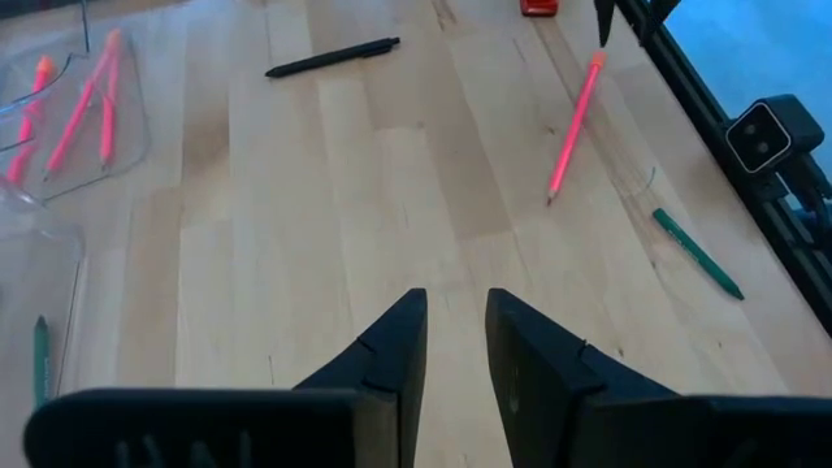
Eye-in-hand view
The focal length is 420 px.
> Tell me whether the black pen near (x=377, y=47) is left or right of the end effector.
left
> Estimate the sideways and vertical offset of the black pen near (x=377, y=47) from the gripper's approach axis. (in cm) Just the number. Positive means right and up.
[-5.6, 9.4]
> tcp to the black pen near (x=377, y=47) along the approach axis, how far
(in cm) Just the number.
38.7
